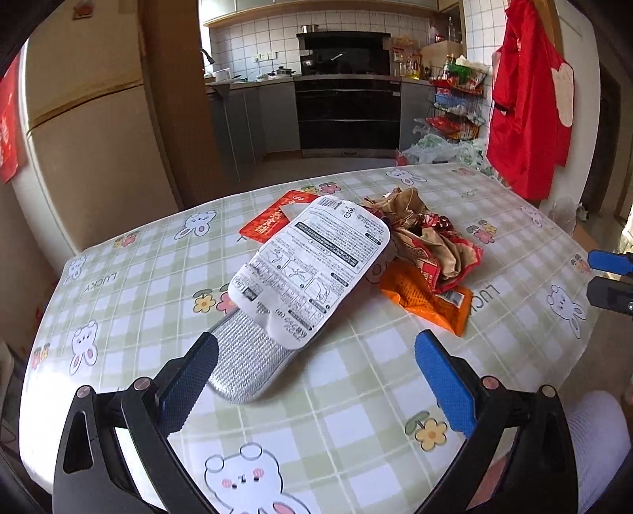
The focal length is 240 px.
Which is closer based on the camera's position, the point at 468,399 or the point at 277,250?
the point at 468,399

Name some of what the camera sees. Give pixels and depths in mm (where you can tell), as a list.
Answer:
- silver mesh package (247, 365)
- fridge (78, 131)
- white printed backing card (313, 269): 249 mm
- wire rack (455, 106)
- orange snack bag (426, 296): 255 mm
- red garment (526, 102)

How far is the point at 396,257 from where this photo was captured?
311mm

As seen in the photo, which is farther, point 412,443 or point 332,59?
point 332,59

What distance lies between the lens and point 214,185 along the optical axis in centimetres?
104.2

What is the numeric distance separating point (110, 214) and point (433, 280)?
2.599 feet

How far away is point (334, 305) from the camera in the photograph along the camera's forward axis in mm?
233

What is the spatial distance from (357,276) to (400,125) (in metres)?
2.110

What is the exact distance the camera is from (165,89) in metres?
0.578

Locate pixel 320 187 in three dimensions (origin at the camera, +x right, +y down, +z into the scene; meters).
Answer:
(0.012, -0.159, 0.499)

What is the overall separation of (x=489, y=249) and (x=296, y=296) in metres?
0.315

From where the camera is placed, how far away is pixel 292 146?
2.062 m

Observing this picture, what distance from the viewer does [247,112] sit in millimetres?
1539

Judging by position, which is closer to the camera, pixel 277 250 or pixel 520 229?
pixel 277 250

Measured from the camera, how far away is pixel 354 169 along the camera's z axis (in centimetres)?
187.5

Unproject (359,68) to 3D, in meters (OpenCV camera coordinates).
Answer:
(0.430, -1.868, 1.769)

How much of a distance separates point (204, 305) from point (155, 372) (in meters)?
0.106

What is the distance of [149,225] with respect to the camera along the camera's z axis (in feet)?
1.503
